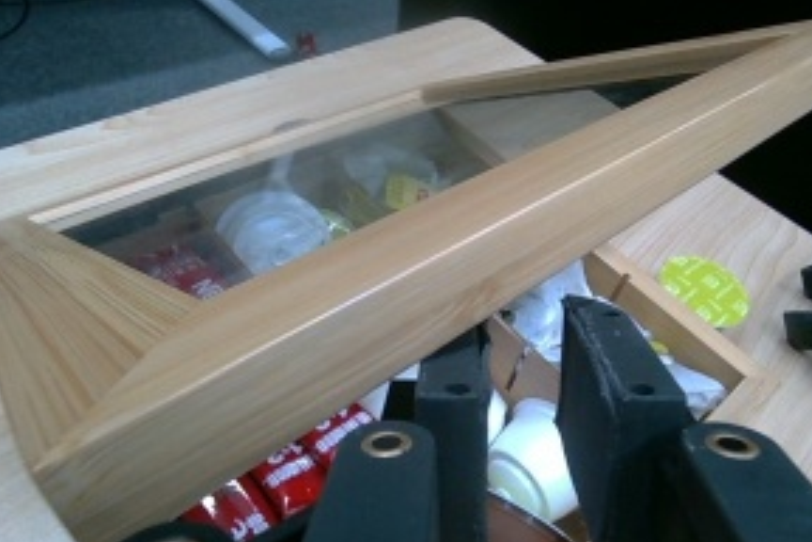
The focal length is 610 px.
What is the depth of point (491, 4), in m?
1.158
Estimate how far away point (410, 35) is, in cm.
53.5
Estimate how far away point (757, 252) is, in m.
0.432
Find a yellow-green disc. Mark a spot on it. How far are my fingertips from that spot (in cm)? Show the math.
Where the fingertips would meet: at (518, 348), depth: about 11.2 cm
Yellow-green disc: at (692, 278), depth: about 34.6 cm
Ahead = object depth - fingertip depth = 34.6 - 11.2 = 23.4 cm
Right of the fingertips: about 12.1 cm
Down from the fingertips: about -2.6 cm
Distance = sqrt(ahead^2 + right^2 + down^2) = sqrt(23.4^2 + 12.1^2 + (-2.6)^2) = 26.5 cm
